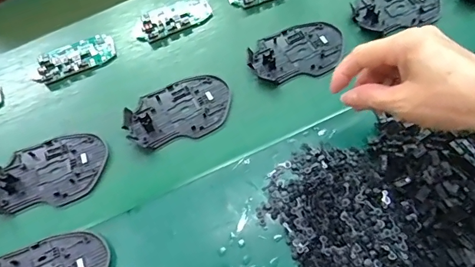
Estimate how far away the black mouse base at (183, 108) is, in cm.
42.7
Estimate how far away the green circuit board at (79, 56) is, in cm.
47.5
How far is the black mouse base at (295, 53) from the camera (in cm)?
45.8
